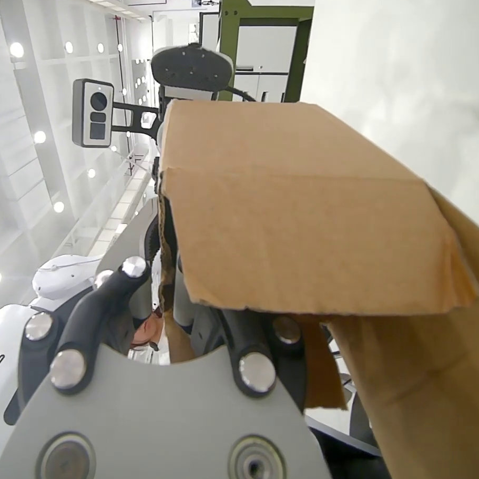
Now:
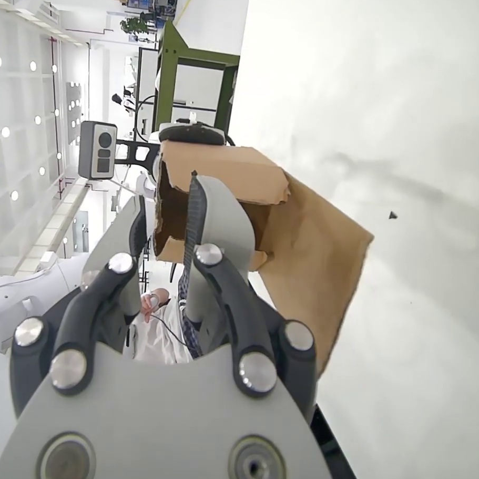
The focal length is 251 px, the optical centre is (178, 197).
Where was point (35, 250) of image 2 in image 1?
[111, 222]
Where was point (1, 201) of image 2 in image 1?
[80, 178]
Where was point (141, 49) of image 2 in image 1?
[202, 14]
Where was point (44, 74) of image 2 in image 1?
[111, 55]
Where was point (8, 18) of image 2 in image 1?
[74, 3]
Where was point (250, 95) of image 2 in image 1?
[324, 57]
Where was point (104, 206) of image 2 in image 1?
hidden
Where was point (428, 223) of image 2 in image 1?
out of view
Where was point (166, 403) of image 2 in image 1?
on the gripper
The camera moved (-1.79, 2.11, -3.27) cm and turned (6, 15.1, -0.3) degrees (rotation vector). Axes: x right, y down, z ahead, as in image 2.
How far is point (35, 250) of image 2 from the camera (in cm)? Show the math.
In image 1: (111, 222)
Lens distortion: small
With the camera's turn undone = (111, 222) rotated by (-6, -15.1, 0.3) degrees = (31, 253)
Disparity in x = 31 - 35 = -4 px, too small to triangulate
Depth ≈ 531.7 cm
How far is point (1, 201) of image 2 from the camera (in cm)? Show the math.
In image 1: (80, 178)
Lens distortion: too large to triangulate
Depth ≈ 463.3 cm
